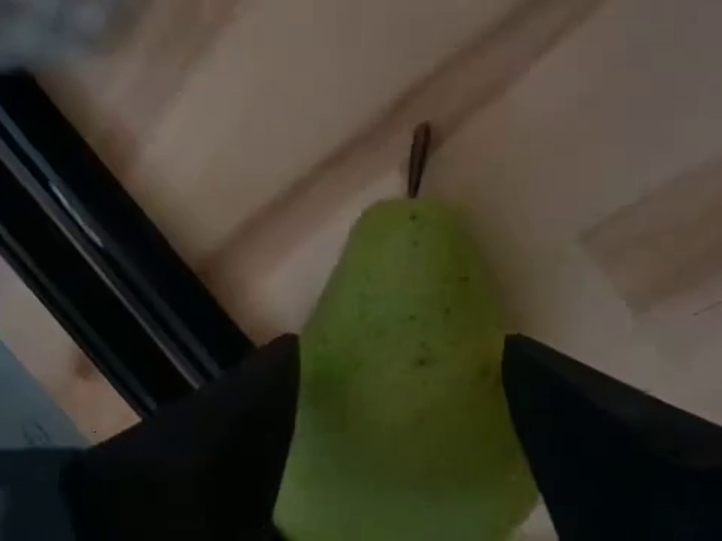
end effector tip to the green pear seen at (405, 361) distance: 0.1 centimeters
